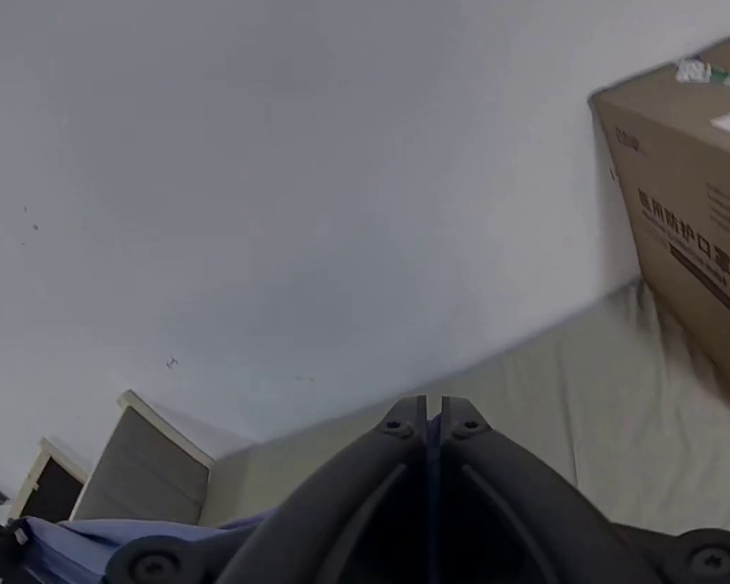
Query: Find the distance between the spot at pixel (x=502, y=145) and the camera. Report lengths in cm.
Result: 71.4 cm
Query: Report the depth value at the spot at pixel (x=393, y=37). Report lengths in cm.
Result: 61.3 cm
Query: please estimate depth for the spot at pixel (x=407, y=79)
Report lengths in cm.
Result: 65.5 cm
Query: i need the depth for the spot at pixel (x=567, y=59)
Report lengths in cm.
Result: 60.2 cm
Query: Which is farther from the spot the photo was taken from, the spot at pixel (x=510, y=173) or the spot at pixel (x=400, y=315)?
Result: The spot at pixel (x=400, y=315)
